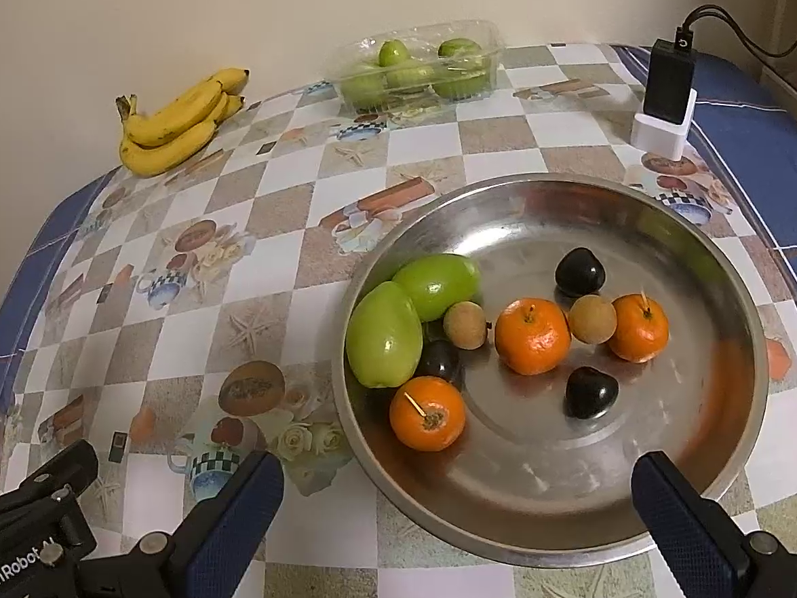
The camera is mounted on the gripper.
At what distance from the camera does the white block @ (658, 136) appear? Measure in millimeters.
297 millimeters

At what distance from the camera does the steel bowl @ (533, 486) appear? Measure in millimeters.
195 millimeters

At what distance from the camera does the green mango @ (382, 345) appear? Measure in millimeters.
197 millimeters

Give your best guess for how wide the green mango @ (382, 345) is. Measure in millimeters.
38 millimeters

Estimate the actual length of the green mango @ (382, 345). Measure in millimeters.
54 millimeters

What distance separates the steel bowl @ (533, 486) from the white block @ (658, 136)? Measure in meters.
0.299 meters

